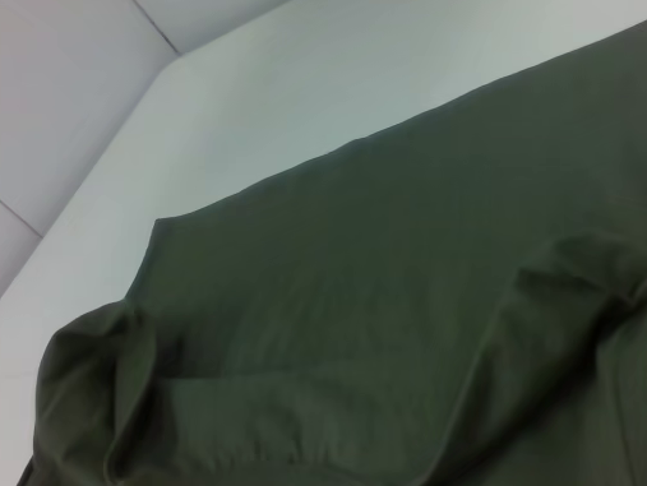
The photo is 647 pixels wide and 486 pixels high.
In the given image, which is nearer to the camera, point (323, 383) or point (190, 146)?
point (323, 383)

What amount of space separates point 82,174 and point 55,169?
0.040 metres

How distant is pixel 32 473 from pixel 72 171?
580 mm

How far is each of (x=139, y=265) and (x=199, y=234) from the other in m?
0.077

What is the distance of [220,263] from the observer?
0.654 meters

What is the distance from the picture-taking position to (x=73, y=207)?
3.301 feet

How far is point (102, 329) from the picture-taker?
55.1 centimetres

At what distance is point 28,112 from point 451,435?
2.780 feet

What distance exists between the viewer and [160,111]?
1.067m

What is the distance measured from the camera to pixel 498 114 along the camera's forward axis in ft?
1.807

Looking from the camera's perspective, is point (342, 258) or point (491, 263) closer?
point (491, 263)

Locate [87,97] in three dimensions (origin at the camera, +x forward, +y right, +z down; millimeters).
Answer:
(1090, -327, -202)

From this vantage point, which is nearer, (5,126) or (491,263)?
(491,263)

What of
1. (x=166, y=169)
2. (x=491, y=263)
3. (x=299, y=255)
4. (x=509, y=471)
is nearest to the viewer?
(x=509, y=471)

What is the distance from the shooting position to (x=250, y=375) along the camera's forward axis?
20.26 inches

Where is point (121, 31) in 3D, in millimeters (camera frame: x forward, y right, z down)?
(1146, -293, -309)

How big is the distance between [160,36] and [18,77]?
0.827ft

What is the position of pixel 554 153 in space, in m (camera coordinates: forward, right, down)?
(0.480, 0.143, -0.055)

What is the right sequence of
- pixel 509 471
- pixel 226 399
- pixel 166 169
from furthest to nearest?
pixel 166 169
pixel 226 399
pixel 509 471

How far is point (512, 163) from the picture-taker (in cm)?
50.0

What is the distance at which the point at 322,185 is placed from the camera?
0.637 m

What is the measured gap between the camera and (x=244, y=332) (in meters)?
0.556

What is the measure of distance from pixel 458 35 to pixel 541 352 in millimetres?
407
